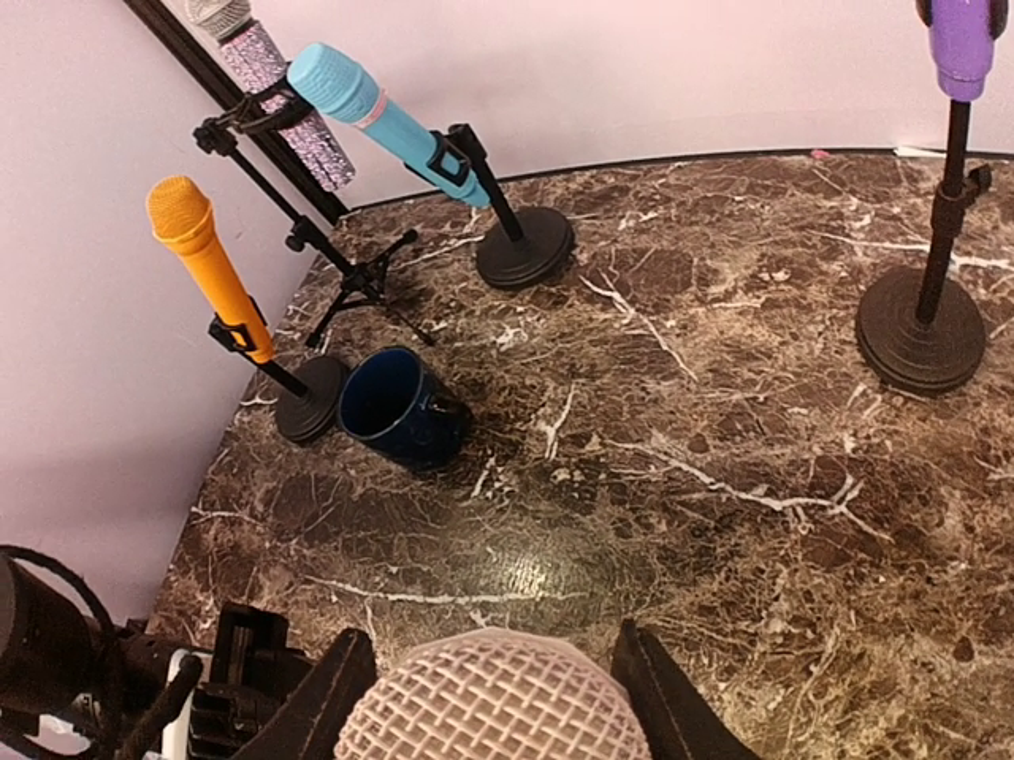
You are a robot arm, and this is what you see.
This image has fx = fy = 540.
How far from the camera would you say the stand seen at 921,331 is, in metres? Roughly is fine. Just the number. 0.32
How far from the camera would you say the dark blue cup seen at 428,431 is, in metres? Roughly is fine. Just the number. 0.44
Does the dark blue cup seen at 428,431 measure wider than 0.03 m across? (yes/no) yes
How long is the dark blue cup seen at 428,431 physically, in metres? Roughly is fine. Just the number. 0.12
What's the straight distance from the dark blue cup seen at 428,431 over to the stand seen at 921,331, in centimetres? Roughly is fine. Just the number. 40
